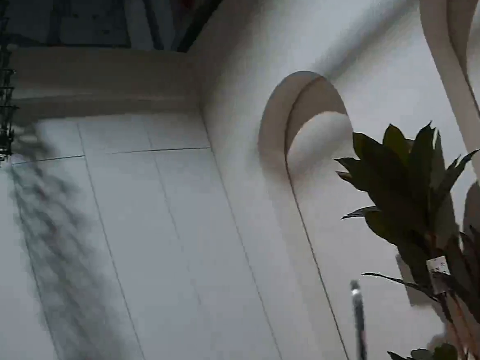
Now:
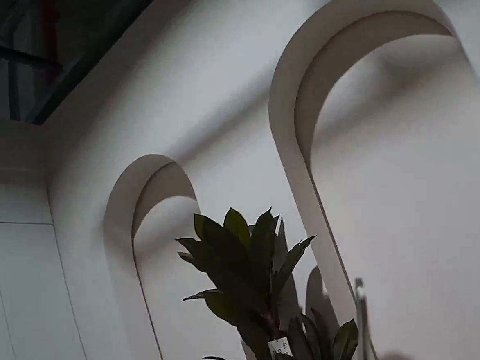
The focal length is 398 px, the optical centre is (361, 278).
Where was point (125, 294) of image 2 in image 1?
[283, 211]
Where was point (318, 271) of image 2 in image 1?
[478, 187]
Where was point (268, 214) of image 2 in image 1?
[427, 128]
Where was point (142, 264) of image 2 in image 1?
[296, 181]
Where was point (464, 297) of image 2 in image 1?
out of view
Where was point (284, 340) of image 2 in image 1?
[442, 258]
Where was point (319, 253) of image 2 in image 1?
[479, 168]
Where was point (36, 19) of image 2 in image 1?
out of view
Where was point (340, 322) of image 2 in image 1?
out of view
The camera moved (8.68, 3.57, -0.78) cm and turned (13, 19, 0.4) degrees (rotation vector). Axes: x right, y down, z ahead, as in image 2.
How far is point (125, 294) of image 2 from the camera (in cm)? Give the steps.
Same point in image 1: (283, 211)
Lens distortion: too large to triangulate
Estimated depth ≈ 219.2 cm
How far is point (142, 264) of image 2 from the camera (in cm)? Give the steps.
Same point in image 1: (296, 181)
Lens distortion: too large to triangulate
Estimated depth ≈ 229.5 cm
